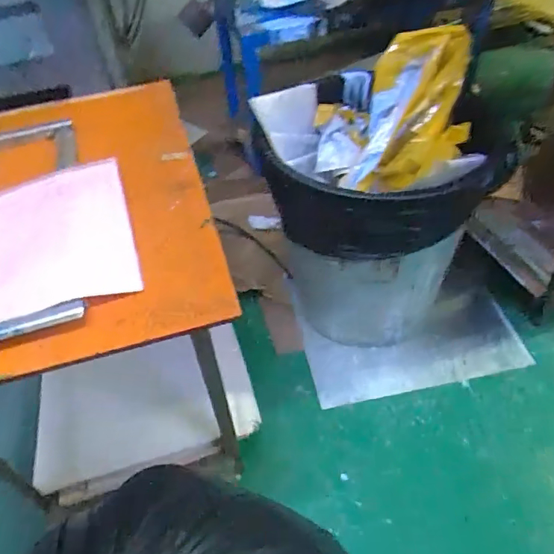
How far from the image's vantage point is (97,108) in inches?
44.21

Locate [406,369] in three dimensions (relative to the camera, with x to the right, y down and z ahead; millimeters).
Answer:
(340, 242, 1271)

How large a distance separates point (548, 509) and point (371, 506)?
1.261ft

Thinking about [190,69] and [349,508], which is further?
[190,69]

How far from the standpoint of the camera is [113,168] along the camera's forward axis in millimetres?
793

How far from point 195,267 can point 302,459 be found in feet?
2.123

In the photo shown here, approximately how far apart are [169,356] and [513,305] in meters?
0.928

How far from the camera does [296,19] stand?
1.400 m

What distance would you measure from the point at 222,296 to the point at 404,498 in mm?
705

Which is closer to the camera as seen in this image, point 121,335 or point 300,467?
point 121,335

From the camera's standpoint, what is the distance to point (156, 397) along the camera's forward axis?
987 millimetres

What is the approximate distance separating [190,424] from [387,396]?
0.504 m

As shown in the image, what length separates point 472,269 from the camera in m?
1.373

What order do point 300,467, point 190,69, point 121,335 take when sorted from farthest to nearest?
1. point 190,69
2. point 300,467
3. point 121,335

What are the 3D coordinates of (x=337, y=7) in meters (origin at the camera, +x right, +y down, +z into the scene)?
(0.171, -0.757, 1.357)

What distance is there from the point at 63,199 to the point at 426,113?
69.6cm

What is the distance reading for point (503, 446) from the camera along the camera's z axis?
1116 millimetres

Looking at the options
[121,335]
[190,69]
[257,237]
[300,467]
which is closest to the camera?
[121,335]

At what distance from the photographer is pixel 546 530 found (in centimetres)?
102.9

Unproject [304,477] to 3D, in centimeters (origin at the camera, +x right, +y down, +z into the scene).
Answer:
(6.4, 45.7, 110.2)

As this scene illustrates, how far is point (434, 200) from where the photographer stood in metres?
0.880

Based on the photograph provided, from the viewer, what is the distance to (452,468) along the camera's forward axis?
109.8 centimetres
